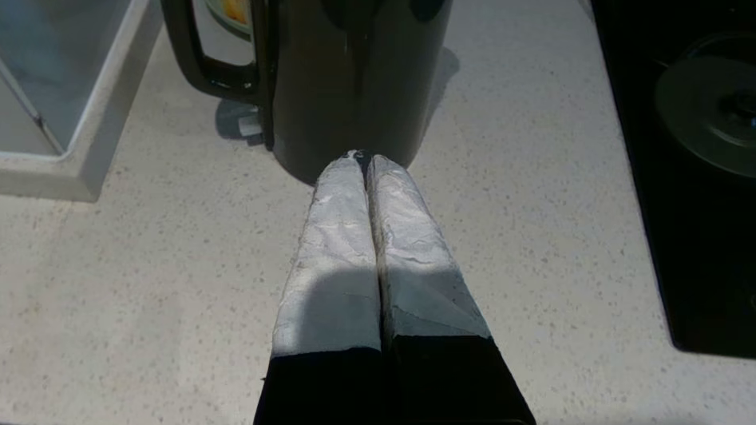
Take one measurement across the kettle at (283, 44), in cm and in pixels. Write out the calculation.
True span ~ 17.4 cm
Edges: (172, 44), (441, 44)
Span in pixels = 441 - 172 = 269 px
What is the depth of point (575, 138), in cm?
48.0
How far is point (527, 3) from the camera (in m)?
0.574
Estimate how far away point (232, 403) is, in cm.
35.6
